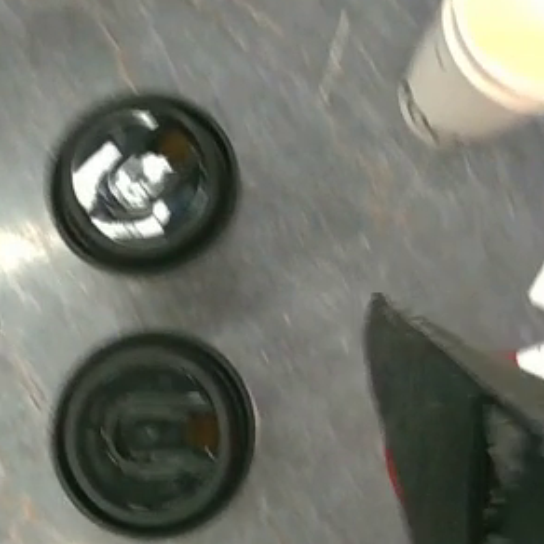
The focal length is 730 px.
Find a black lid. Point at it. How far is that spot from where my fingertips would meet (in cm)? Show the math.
Where the fingertips would meet: pixel (179, 314), depth: about 14.9 cm
Black lid: pixel (151, 435), depth: about 30.4 cm
Ahead = object depth - fingertip depth = 30.4 - 14.9 = 15.5 cm
Right of the fingertips: about -1.3 cm
Down from the fingertips: about 7.2 cm
Distance = sqrt(ahead^2 + right^2 + down^2) = sqrt(15.5^2 + (-1.3)^2 + 7.2^2) = 17.1 cm
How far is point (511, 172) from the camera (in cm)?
46.7
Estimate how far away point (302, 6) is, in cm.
48.7
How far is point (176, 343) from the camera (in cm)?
31.6
